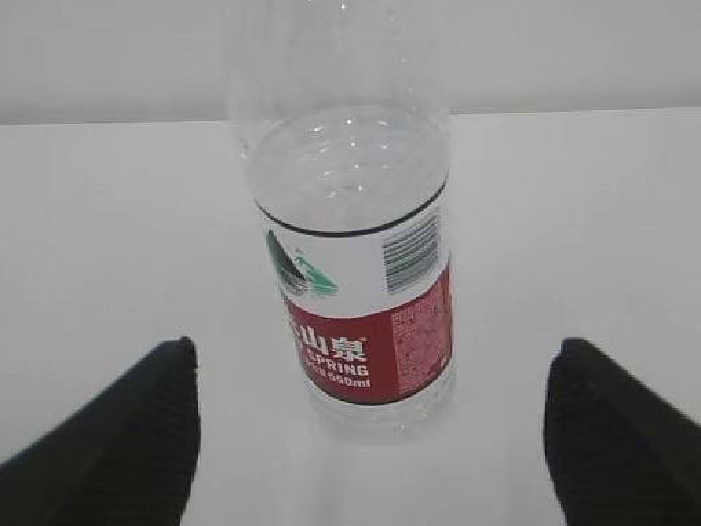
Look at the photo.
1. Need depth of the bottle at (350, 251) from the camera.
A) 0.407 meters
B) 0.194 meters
B)
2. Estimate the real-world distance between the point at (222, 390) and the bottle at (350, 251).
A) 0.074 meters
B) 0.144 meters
B)
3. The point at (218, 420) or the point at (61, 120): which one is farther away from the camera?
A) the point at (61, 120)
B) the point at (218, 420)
A)
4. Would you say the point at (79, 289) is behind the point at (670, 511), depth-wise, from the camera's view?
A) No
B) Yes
B)
